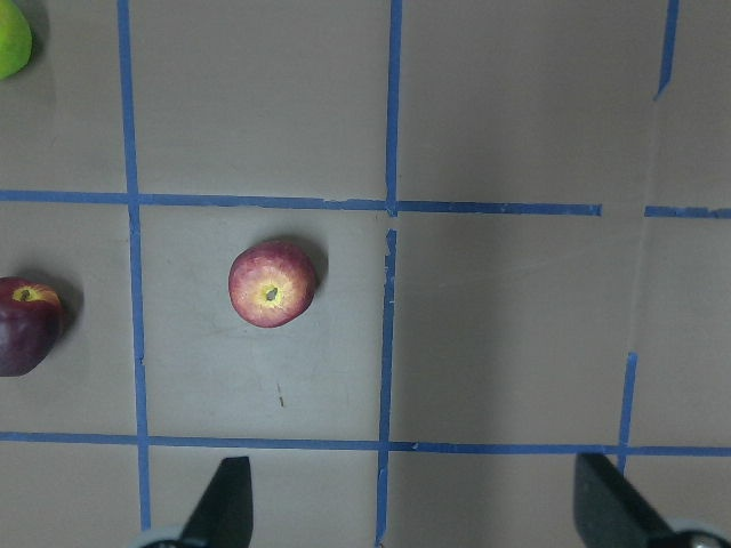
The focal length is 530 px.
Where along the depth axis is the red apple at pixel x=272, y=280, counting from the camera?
0.439m.
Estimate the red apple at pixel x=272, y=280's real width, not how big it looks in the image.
0.075m.
